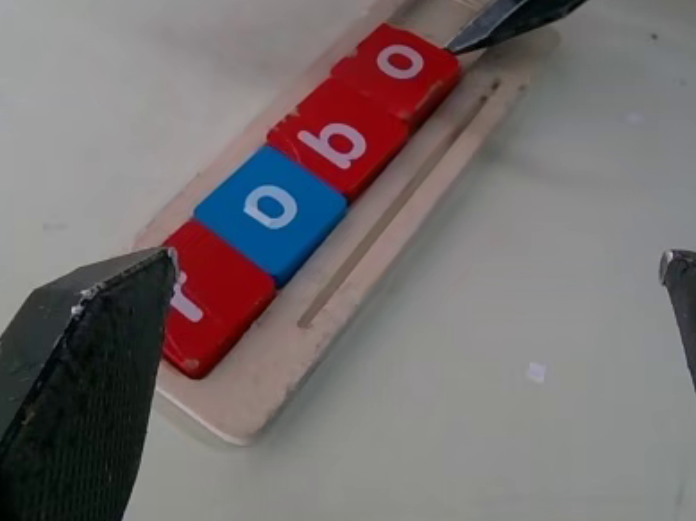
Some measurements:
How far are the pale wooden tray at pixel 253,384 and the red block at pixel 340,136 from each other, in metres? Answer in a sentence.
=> The segment joining the pale wooden tray at pixel 253,384 and the red block at pixel 340,136 has a length of 0.077 m.
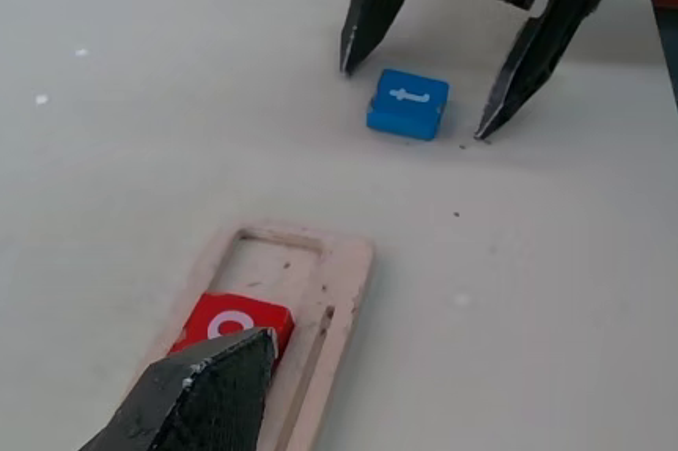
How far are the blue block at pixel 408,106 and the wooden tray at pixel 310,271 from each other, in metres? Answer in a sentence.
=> The segment joining the blue block at pixel 408,106 and the wooden tray at pixel 310,271 has a length of 0.089 m.
